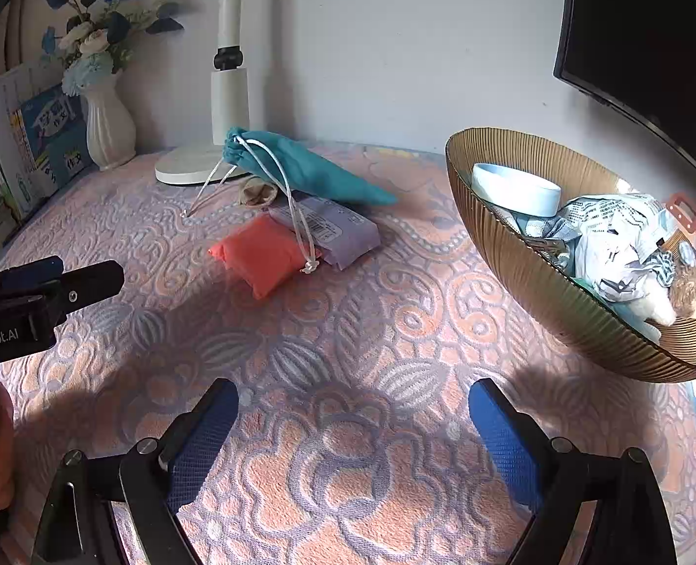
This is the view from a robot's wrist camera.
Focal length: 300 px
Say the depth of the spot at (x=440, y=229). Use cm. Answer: About 23.2 cm.
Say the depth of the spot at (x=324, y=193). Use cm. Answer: About 20.4 cm.
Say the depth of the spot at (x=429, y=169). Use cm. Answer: About 31.6 cm.
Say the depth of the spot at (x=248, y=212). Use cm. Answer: About 24.0 cm.
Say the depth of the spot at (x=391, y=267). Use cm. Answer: About 20.0 cm.
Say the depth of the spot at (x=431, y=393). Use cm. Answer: About 13.7 cm.
